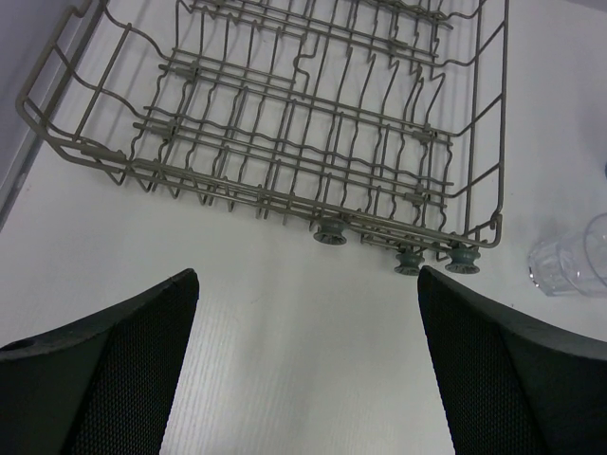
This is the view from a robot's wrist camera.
How far is pixel (243, 404) to pixel (196, 406)? Answer in millimetres. Leave out the unit.
Answer: 42
How distant is pixel (219, 262) from pixel (68, 366)? Answer in millimetres. Leave out the unit.
Answer: 313
Find the distance between pixel (512, 183) and the camera. Answer in millimetres. Leave out the unit.
Answer: 457
Camera-to-pixel (323, 32) range? Answer in millimetres. Leave out the unit.
Answer: 478
is the camera less than 990 mm away from pixel (378, 75)
Answer: yes
Measure pixel (323, 32) to pixel (378, 75), straight line. Answer in millimetres. Leave out the unit.
Answer: 91
